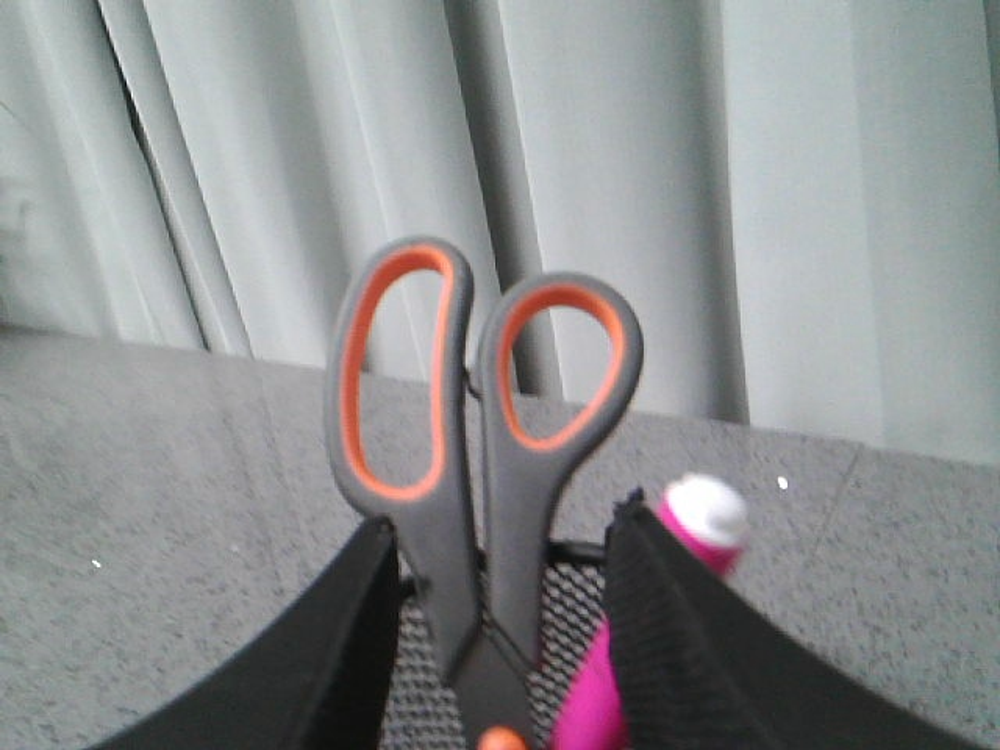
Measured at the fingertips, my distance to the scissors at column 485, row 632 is 1.0 centimetres.
